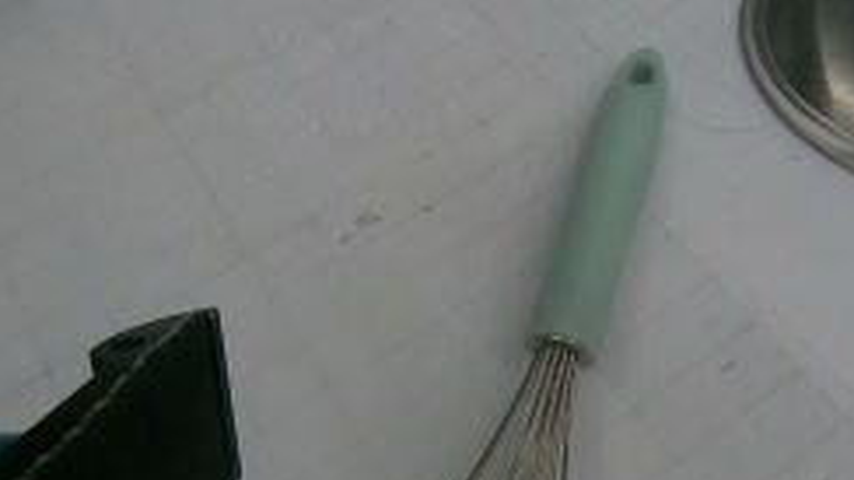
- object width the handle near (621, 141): 2 cm
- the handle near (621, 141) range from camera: 24 cm
